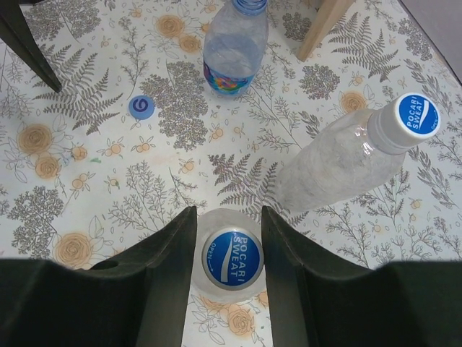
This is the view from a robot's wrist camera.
Prompt: Measured from the gripper fingertips, where does the labelled bottle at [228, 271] sit? Use cm and the camera axes x right, y up, z backward, and give x, y, z.
Response: (0.0, -2.2, 2.7)

